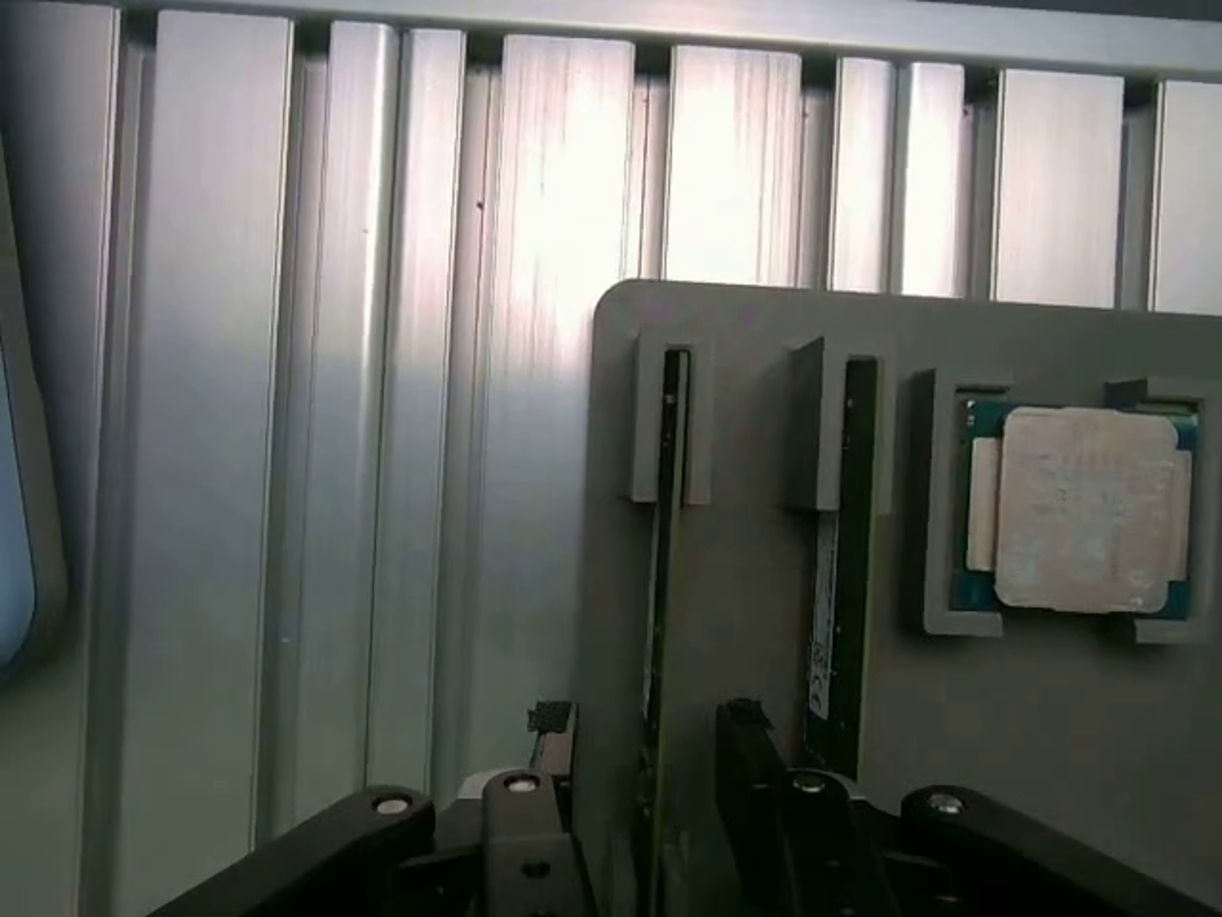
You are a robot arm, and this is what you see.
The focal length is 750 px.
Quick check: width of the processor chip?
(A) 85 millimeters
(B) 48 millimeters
B
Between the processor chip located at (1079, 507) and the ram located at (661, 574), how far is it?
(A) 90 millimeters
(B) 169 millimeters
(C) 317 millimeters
A
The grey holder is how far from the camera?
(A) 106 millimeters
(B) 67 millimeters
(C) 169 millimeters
C
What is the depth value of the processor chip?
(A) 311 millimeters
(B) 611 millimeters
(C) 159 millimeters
C
